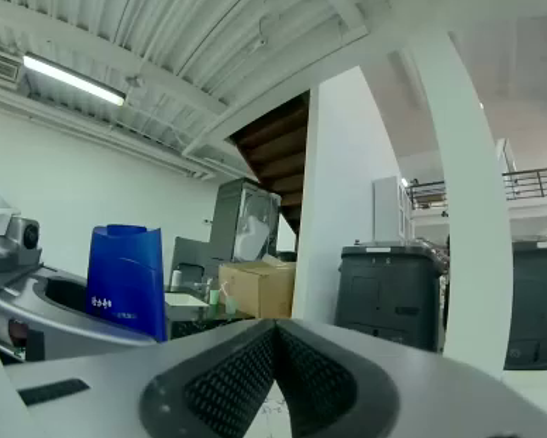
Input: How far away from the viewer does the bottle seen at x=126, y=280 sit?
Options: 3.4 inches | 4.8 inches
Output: 4.8 inches
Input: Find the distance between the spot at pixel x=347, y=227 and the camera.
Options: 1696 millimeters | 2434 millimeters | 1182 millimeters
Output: 1696 millimeters
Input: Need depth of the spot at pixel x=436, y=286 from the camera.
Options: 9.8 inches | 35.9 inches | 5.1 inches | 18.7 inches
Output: 35.9 inches
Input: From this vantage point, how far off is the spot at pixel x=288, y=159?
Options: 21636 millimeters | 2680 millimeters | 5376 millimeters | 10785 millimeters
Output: 2680 millimeters
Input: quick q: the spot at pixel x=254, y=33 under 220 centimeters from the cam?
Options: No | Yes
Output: Yes
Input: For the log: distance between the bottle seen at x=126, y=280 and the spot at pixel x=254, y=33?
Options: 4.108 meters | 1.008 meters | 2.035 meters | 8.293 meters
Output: 2.035 meters
